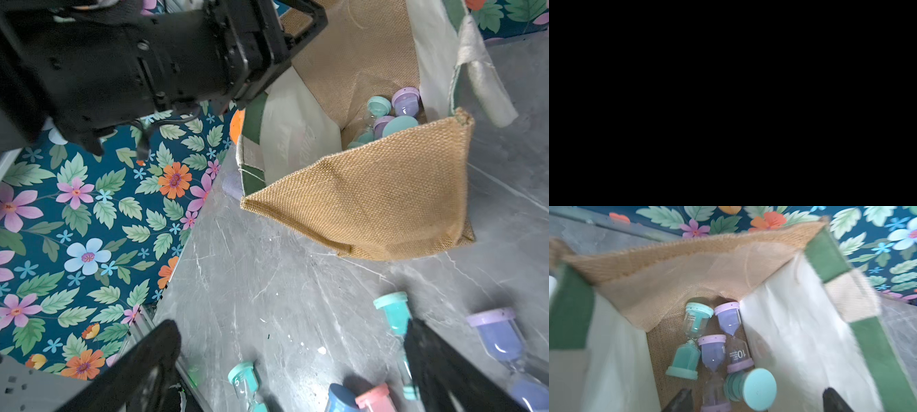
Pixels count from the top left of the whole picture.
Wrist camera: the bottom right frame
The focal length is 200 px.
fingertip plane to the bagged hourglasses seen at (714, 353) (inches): 6.2
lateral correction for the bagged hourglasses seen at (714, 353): left
